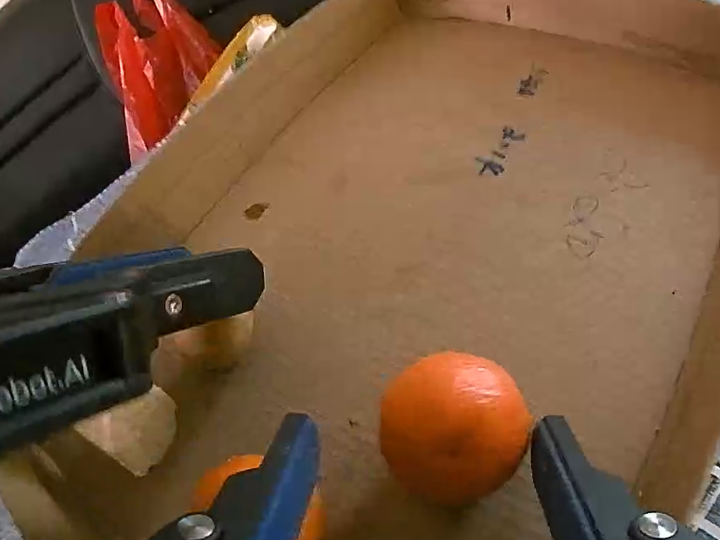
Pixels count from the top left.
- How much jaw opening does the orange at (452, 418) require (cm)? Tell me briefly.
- Side to side, the width of the orange at (452, 418) is about 3.5 cm.
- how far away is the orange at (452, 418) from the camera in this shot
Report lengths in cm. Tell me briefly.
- Measured from the camera, the orange at (452, 418) is 11.0 cm away.
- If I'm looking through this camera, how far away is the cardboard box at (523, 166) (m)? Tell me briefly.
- From the lens, the cardboard box at (523, 166) is about 0.187 m away.
